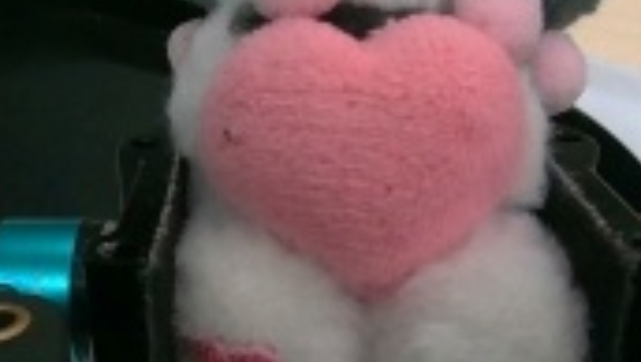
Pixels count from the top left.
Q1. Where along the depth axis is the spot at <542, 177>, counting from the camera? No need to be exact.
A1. 0.09 m

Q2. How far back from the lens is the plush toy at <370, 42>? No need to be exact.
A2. 0.08 m

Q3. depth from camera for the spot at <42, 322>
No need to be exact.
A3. 0.07 m

